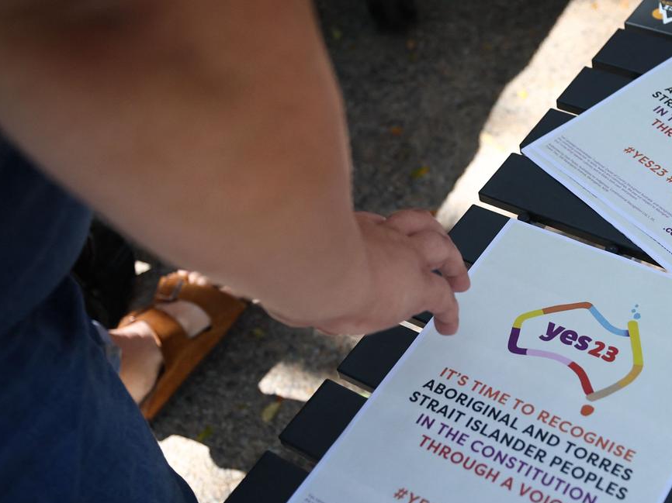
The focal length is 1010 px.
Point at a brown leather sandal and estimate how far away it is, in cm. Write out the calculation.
Location: (178, 338)
Edges: (144, 416), (206, 285)
Size in the image = √((206 - 144)² + (416 - 285)²) = 145 px
True size ≈ 17.0 cm
Depth = focal length × true size / size in the image = 1010 × 17.0 / 145 = 118.4 cm
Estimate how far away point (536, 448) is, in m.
0.618
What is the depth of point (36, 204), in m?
0.500
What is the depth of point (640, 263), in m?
0.686
